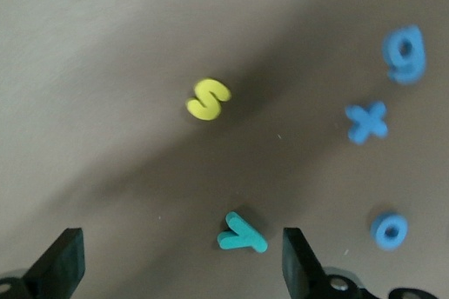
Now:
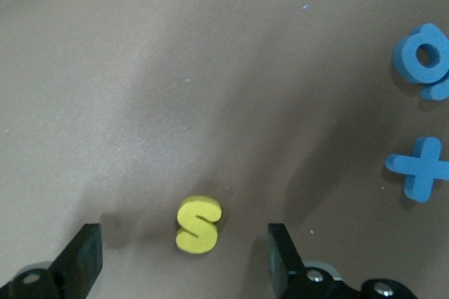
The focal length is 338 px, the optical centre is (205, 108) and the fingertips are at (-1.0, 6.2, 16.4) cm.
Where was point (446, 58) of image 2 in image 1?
[414, 54]
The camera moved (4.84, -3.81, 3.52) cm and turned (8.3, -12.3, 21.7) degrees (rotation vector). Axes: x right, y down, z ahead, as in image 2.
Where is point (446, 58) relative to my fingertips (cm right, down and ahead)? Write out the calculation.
In image 1: (414, 54)
Lens distortion: small
With the camera's turn undone = (414, 54) rotated by (-8.3, 12.3, -21.7) degrees = (487, 0)
Disparity in y = 0 - 58 = -58 px
Pixels from centre = 0 - 108 = -108 px
Depth = (focal length * move down - pixels from centre * move ahead) / disparity = (338 * (-3.81) - (-108) * 3.52) / (-58) = (-1287.78 - (-380.16)) / (-58) = -907.62 / (-58) = 15.6 cm
Right of the camera = (x - centre x) * depth / focal length = (446 - 205) * 15.6 / 338 = 11.1 cm
Down from the camera = (y - centre y) * depth / focal length = (58 - 108) * 15.6 / 338 = -2.3 cm
From the fingertips = (right, down, depth) - fingertips = (11.1, -2.3, 15.6) - (-1.0, 6.2, 16.4) = (12.1, -8.5, -0.8) cm
Between the fingers? no
